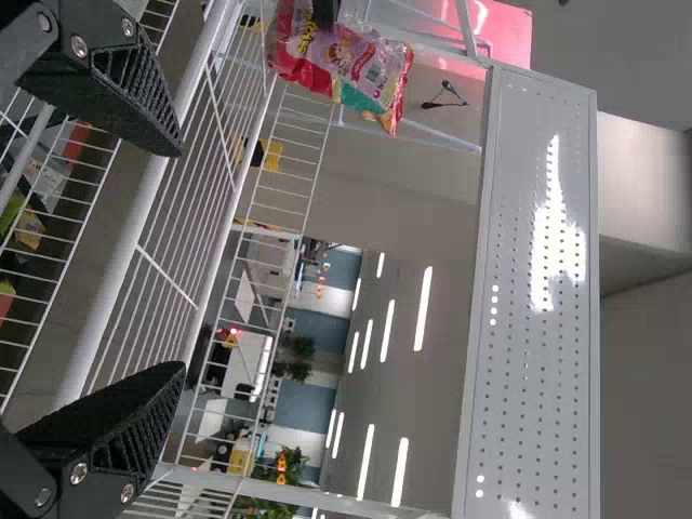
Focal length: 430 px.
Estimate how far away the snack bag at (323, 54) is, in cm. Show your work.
Physical size ≈ 19.9 cm
Opposite edges: (269, 29), (402, 91)
Size in the image = sqrt((402 - 269)^2 + (91 - 29)^2) = 147 px
Distance from the camera = focal length * physical size / size in the image = 430 * 19.9 / 147 = 58.2 cm
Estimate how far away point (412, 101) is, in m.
1.918
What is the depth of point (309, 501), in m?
0.474
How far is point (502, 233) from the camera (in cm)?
61.5
